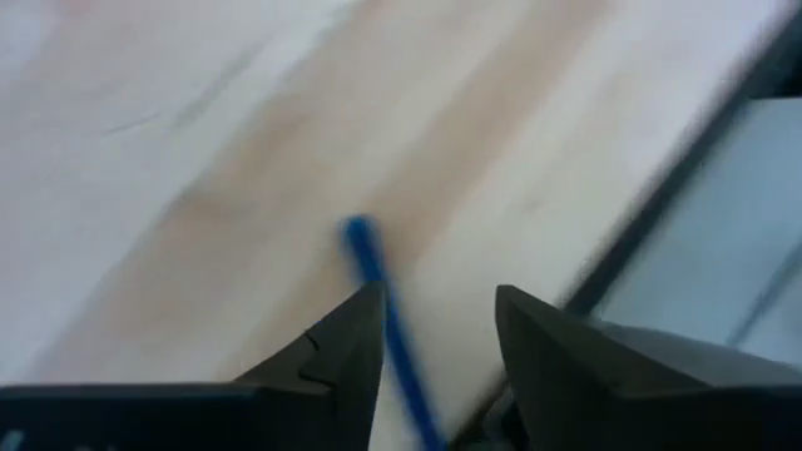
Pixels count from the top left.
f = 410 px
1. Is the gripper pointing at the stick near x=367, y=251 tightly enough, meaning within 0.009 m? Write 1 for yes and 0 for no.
0
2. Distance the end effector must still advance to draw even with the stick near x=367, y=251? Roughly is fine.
1 in
